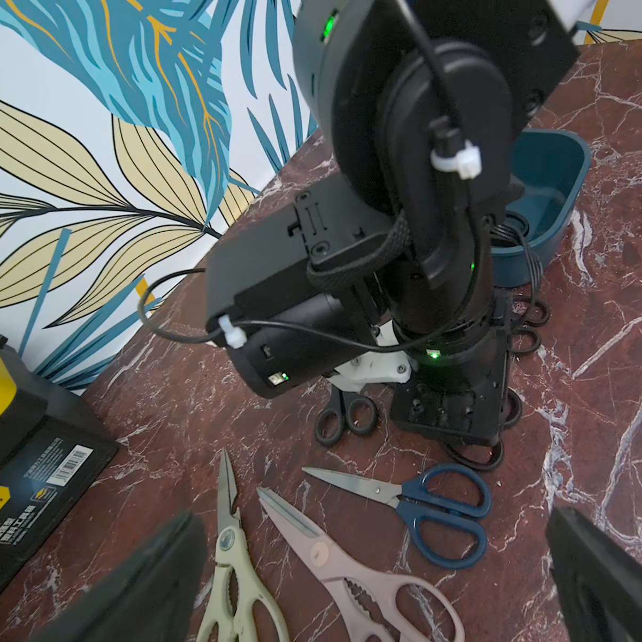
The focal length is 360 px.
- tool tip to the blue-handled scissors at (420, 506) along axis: 12.6 cm.
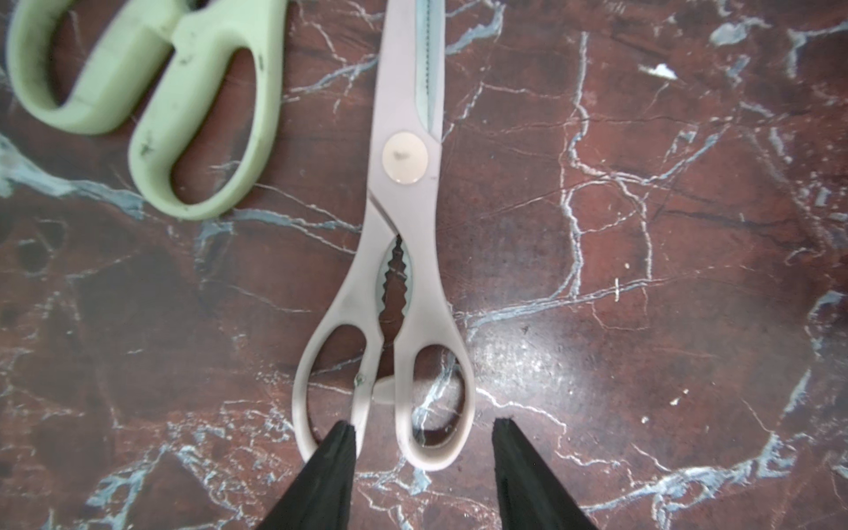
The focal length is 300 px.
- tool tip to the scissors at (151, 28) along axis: 5.3 cm.
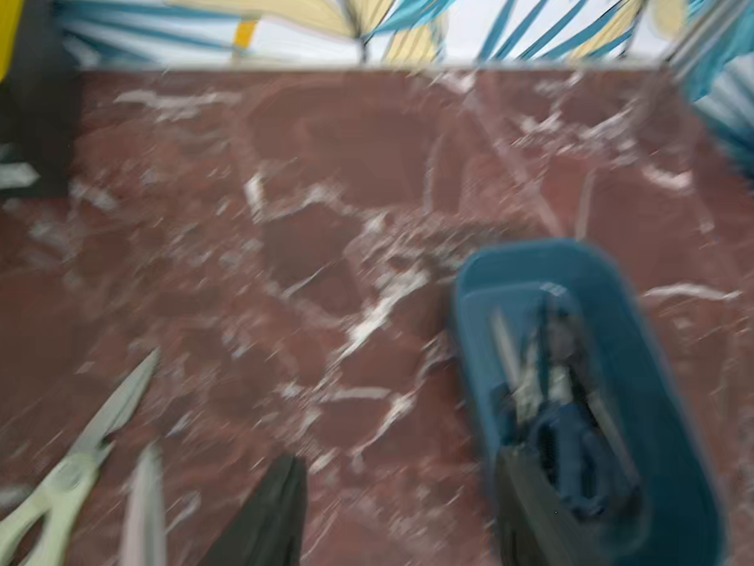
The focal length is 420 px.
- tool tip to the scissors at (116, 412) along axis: 14.6 cm.
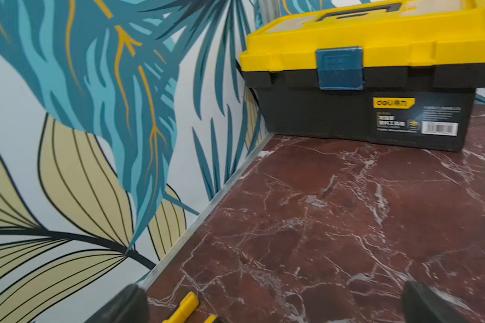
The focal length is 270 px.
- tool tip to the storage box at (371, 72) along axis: 30.2 cm.
